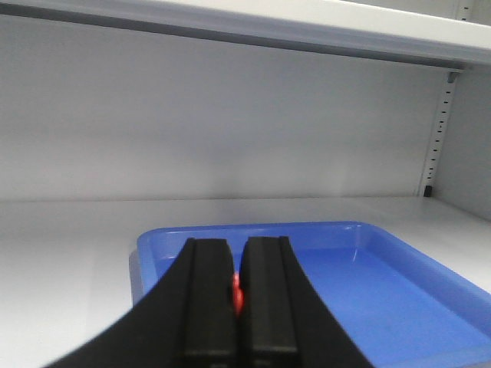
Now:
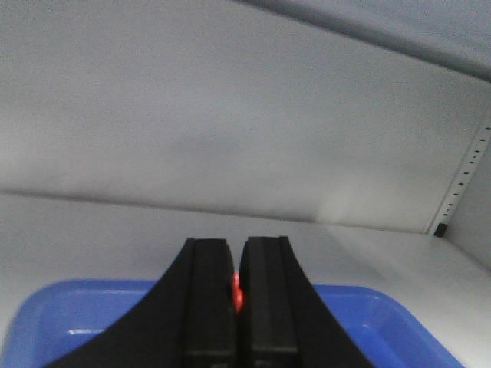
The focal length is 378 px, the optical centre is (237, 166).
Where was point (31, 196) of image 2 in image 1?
[117, 201]
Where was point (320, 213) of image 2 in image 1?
[326, 189]
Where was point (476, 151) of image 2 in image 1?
[441, 121]
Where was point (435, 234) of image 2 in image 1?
[424, 195]
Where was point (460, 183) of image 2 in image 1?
[435, 150]
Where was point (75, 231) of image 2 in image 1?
[153, 215]
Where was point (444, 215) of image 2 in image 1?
[428, 178]
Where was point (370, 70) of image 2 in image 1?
[340, 75]
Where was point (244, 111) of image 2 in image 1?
[253, 119]
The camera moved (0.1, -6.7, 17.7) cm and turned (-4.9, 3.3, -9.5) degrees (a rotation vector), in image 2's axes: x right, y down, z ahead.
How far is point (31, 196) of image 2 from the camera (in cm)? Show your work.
Same point in image 1: (117, 201)
Lens distortion: small
Without the rotation = (117, 201) rotated by (4.9, -3.3, 9.5) degrees = (91, 147)
Disparity in x = 91 - 31 = 60 px
Pixels from centre = 91 - 237 = -146 px
Depth = (focal length × move right - pixels from centre × move ahead) / disparity = (378 × 0.1 - (-146) × 17.7) / 60 = (37.8 - (-2584.2)) / 60 = 2622 / 60 = 43.7 cm
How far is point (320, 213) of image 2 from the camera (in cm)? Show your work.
Same point in image 1: (326, 189)
Lens distortion: small
Without the rotation = (326, 189) rotated by (4.9, -3.3, 9.5) degrees = (301, 169)
Disparity in y = 169 - 213 = -44 px
Pixels from centre = 169 - 166 = 3 px
Depth = (focal length × move down - pixels from centre × move ahead) / disparity = (378 × (-6.7) - 3 × 17.7) / (-44) = (-2532.6 - 53.1) / (-44) = -2585.7 / (-44) = 58.8 cm
